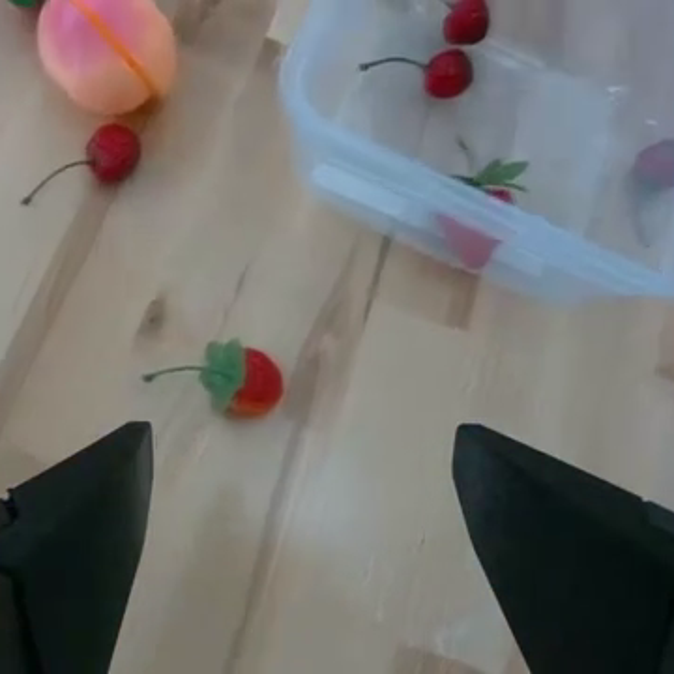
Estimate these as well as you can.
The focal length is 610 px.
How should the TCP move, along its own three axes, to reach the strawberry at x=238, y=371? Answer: left by 15 mm, down by 33 mm and forward by 115 mm
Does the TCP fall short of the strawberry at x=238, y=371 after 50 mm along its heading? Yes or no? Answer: yes
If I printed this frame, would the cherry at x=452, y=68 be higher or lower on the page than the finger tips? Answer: higher
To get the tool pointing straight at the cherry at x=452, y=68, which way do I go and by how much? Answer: right by 85 mm and up by 81 mm
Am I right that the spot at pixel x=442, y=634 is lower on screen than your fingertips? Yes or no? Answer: yes
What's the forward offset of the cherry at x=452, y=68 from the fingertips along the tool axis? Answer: 218 mm
